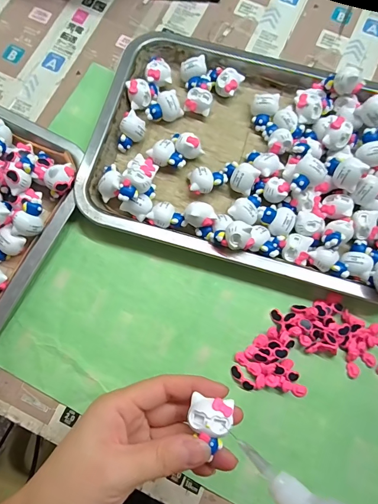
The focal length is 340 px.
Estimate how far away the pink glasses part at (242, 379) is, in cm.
28.0
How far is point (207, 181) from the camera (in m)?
0.301
